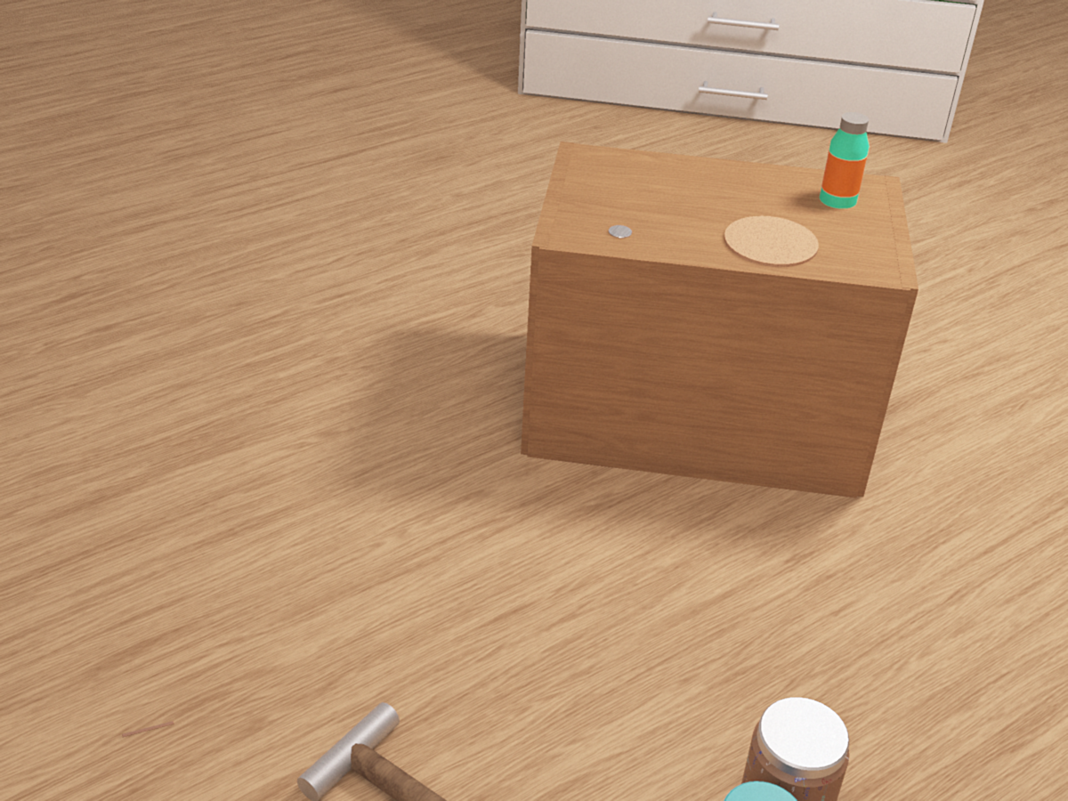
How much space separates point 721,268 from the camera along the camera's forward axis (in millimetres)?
1407

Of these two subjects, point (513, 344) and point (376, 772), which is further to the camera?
point (513, 344)

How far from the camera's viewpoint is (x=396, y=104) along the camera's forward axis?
7.727ft

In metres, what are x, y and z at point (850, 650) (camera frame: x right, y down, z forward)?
(0.328, 0.259, 1.376)

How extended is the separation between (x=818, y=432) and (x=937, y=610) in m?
0.236

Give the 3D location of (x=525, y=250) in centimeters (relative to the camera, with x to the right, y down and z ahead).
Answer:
(-1.3, -22.4, 197.9)

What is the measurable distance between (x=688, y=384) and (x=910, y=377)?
42.0 centimetres

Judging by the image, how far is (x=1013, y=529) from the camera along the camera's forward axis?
1535 mm

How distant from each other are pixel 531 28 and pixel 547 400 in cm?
102.9

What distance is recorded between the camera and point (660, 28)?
7.495 ft

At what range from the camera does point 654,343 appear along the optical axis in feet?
4.837

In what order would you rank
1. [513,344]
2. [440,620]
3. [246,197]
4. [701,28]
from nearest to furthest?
[440,620] → [513,344] → [246,197] → [701,28]

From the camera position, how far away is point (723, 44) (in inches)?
89.93

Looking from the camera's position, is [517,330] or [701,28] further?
[701,28]

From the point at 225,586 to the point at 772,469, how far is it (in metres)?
0.637

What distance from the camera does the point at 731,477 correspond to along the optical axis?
1.574 metres

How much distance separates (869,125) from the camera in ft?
7.635

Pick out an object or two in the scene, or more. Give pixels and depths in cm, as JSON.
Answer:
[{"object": "bottle", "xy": [845, 162], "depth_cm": 148.8}, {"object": "jar", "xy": [799, 749], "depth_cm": 111.1}]
